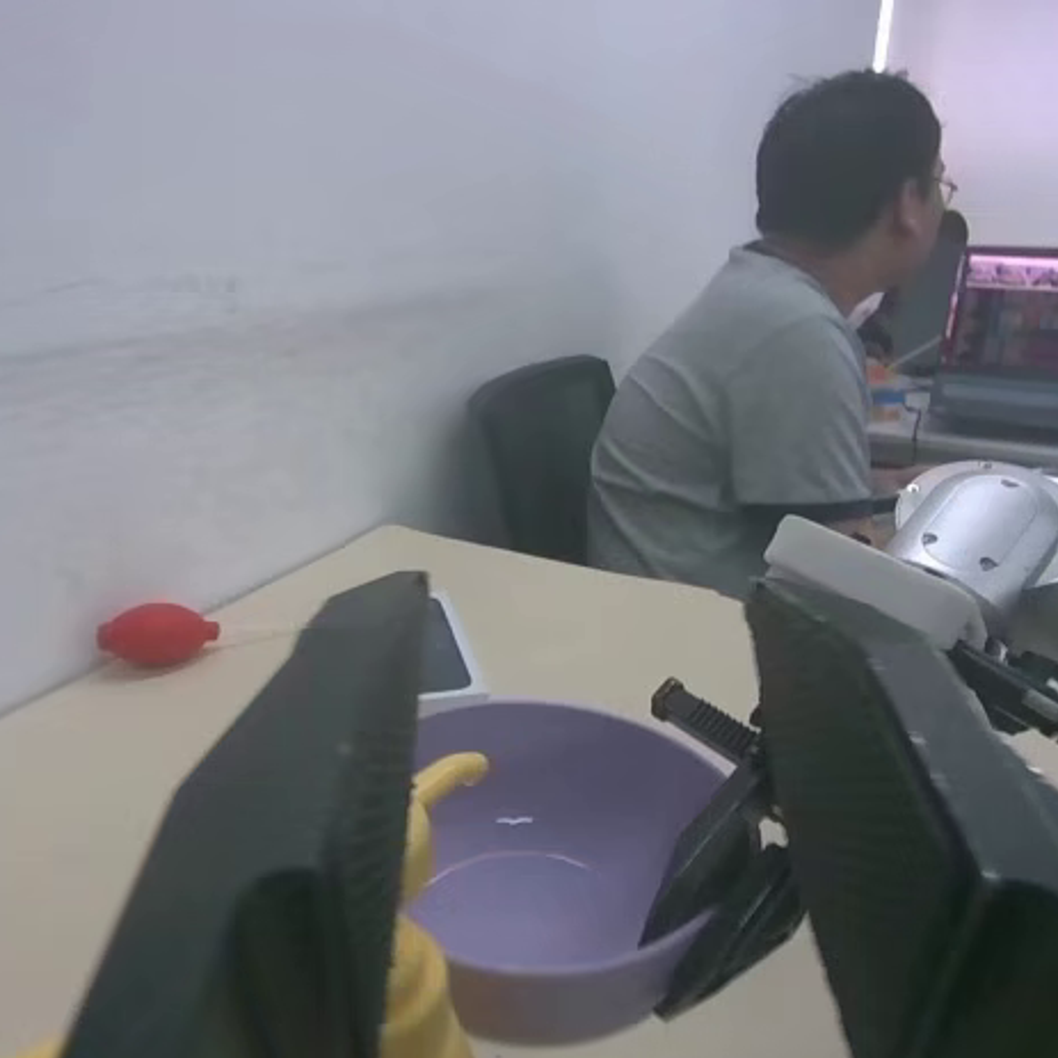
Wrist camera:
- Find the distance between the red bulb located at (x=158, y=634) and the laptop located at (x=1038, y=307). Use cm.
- approximately 139.5 centimeters
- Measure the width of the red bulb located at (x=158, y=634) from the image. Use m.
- approximately 0.048 meters
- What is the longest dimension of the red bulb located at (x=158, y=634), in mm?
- approximately 86 millimeters
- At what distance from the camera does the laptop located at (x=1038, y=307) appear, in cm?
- approximately 141.7 centimeters
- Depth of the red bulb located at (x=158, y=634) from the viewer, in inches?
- approximately 26.4 inches
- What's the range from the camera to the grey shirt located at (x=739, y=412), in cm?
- approximately 96.1 centimeters
